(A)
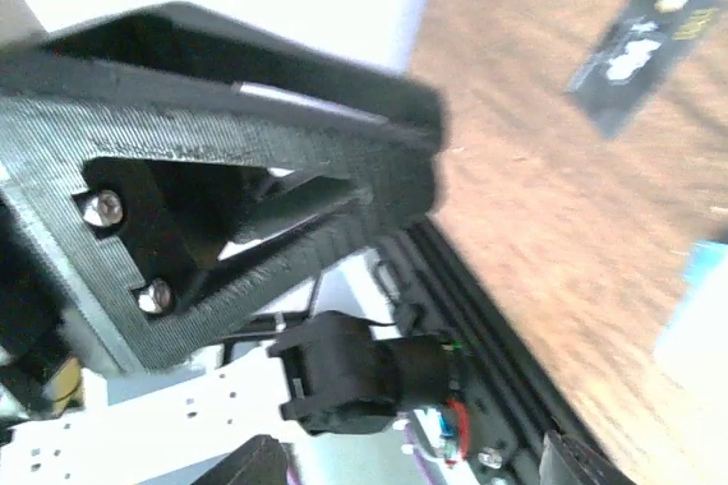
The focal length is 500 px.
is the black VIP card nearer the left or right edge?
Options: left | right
right
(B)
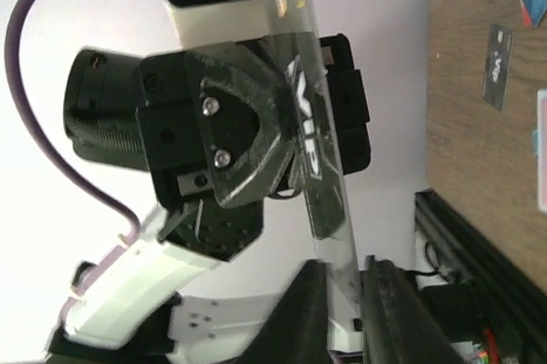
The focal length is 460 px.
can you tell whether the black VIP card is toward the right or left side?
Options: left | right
right
